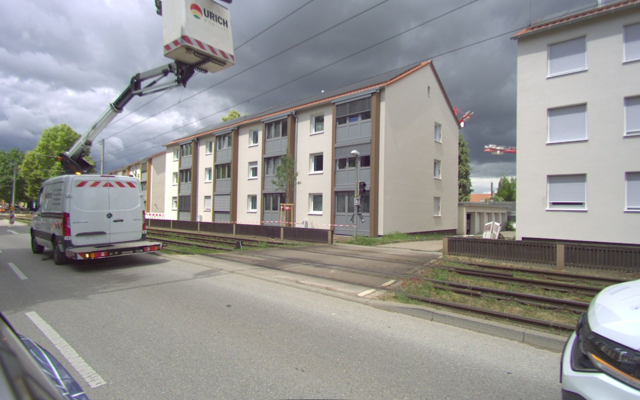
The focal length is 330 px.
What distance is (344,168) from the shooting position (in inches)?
826

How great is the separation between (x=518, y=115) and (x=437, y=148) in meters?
9.83

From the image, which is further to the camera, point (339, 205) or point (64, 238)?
point (339, 205)

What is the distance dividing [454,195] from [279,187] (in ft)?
48.2

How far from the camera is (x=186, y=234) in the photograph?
20.5 metres

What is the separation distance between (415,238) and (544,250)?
970cm

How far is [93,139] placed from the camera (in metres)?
9.91

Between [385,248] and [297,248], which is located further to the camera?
[385,248]

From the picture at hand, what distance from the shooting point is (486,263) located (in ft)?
30.7

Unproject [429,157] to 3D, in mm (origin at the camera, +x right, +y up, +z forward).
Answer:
(7906, 2793, 22979)

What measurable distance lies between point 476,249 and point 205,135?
27.5 meters

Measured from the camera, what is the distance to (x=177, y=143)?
35.9m

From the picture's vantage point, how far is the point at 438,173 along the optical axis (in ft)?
80.7

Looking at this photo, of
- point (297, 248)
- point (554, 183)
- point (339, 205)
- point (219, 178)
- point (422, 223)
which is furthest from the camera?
point (219, 178)

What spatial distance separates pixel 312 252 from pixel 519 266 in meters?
6.10

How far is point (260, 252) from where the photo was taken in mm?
10923

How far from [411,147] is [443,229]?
7.30 meters

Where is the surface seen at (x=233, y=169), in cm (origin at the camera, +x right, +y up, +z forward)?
(-688, 239, 2797)

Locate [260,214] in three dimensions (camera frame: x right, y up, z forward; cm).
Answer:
(-423, -117, 2592)

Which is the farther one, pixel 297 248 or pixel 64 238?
pixel 297 248

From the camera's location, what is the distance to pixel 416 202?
70.6ft

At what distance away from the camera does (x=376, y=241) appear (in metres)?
15.0

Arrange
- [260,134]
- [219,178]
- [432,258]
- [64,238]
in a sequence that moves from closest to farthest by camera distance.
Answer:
[64,238]
[432,258]
[260,134]
[219,178]
